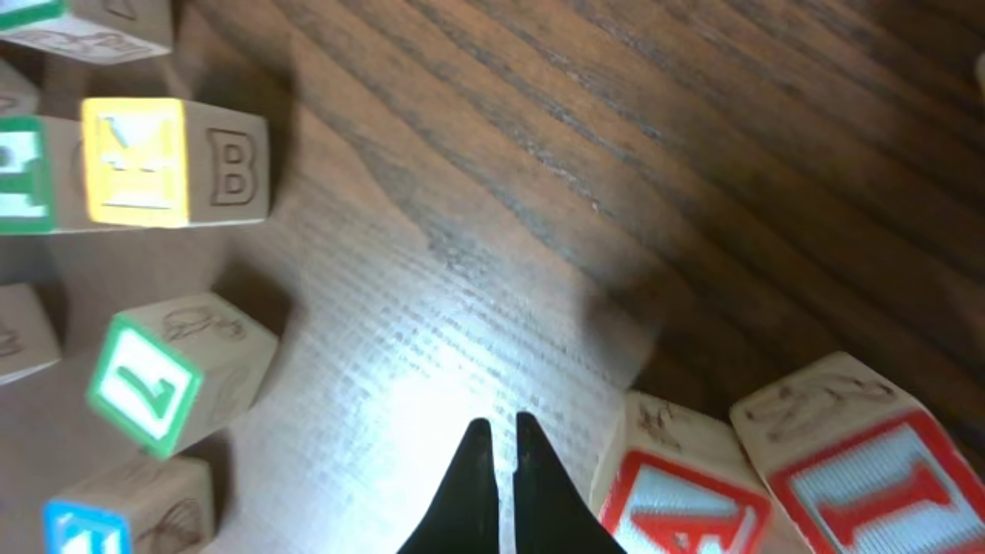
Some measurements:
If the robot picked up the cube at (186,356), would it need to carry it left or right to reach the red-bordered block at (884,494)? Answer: right
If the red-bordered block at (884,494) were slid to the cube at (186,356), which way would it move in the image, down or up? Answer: up
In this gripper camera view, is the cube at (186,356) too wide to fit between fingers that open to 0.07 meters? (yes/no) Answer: no
